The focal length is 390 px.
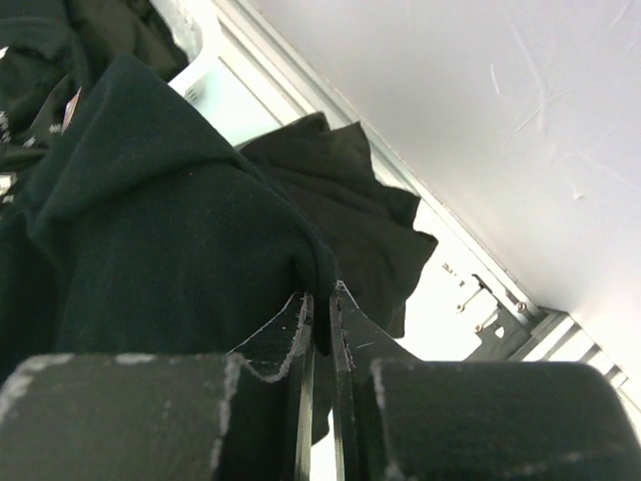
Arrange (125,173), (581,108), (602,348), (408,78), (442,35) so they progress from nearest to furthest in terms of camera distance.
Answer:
(125,173)
(581,108)
(442,35)
(408,78)
(602,348)

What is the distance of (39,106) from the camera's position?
1.069ft

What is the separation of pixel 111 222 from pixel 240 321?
0.260 ft

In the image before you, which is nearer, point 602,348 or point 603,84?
point 603,84

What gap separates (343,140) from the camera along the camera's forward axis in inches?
12.65

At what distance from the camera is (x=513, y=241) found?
0.38 meters

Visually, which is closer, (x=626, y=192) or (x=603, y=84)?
(x=603, y=84)

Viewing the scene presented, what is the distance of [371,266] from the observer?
11.45 inches

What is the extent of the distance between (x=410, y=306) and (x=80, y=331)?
12.27 inches

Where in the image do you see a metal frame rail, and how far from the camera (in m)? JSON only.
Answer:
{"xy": [509, 288], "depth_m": 0.444}

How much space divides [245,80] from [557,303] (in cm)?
41.6

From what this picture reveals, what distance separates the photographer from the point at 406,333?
41.0 cm

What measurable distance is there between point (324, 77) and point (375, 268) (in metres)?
0.28

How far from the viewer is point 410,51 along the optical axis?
282 millimetres

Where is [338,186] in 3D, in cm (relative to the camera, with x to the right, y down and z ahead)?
(0.9, -4.1, 28.5)

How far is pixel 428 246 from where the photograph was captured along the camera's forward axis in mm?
295

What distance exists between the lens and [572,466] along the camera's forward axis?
0.095ft

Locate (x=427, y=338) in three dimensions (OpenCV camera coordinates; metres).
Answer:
(0.107, 0.099, 0.410)
